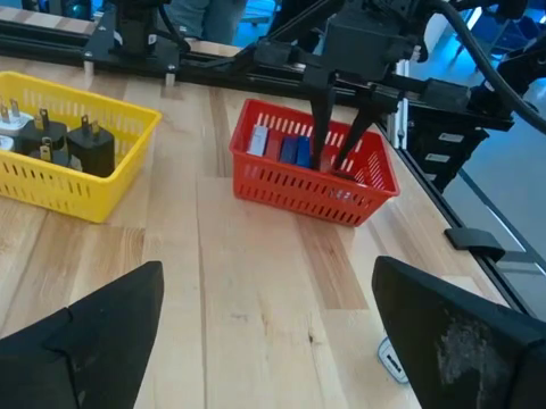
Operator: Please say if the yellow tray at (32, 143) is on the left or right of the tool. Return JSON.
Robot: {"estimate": "left"}
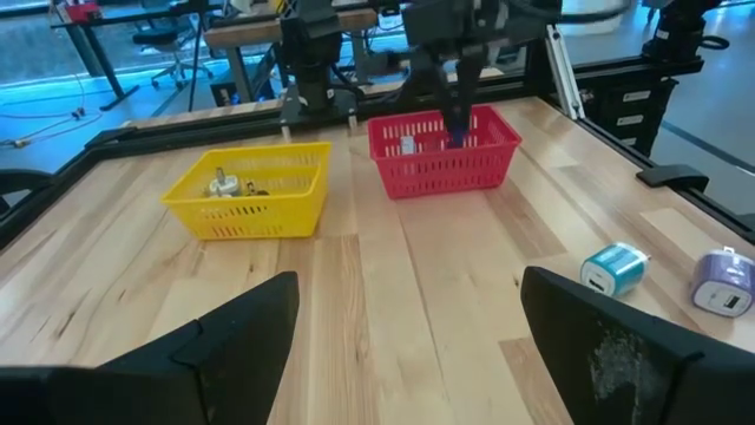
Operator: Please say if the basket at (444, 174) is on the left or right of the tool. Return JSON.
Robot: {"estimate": "right"}
